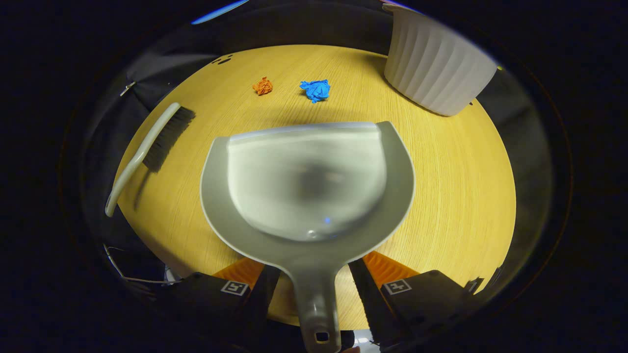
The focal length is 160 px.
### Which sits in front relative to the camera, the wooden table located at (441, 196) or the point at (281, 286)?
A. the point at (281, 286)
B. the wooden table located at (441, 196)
A

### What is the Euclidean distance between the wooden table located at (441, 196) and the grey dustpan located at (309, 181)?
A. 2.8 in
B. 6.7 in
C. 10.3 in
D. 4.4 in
B

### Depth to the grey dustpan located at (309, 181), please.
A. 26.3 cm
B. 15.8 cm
B

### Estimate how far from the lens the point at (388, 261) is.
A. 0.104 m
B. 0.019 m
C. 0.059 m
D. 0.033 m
A

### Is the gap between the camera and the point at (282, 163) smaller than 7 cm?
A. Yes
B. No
B

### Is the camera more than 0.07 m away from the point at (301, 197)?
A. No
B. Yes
B

